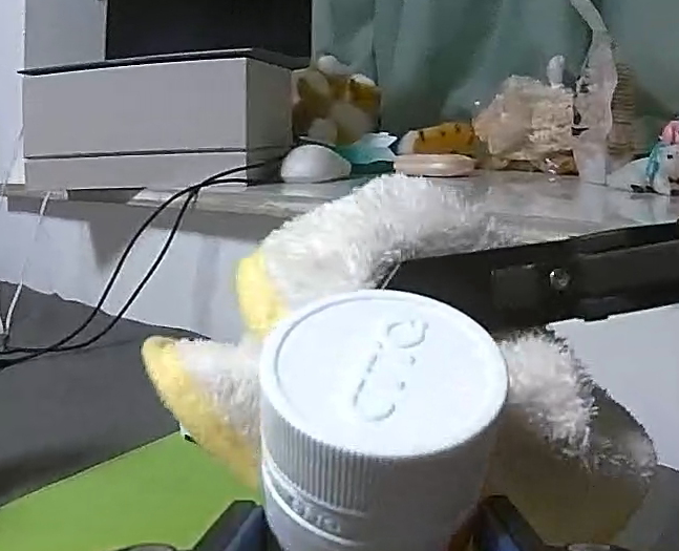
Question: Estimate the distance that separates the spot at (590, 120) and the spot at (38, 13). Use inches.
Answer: 30.6

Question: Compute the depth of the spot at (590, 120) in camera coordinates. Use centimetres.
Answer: 86.4

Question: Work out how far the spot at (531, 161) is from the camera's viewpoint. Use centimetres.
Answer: 107.5

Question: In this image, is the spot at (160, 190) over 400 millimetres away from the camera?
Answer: yes

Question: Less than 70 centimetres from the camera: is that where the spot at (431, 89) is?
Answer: no

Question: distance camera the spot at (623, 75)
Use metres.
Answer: 0.851

